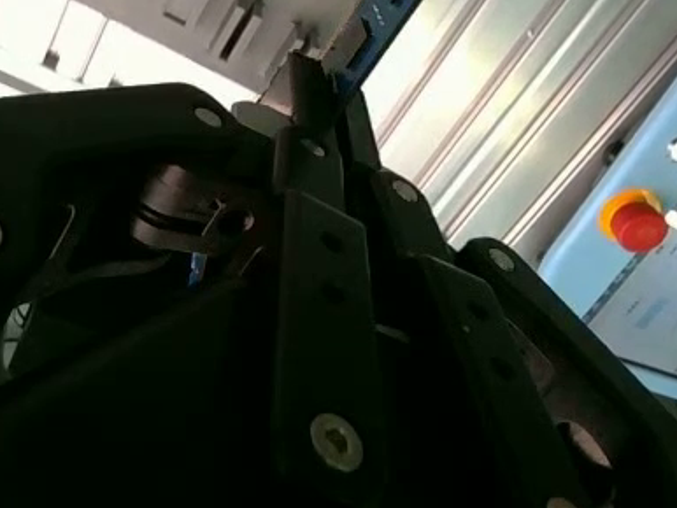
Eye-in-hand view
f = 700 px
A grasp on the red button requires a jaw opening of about 2.9 cm.
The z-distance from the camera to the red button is 39.6 cm.
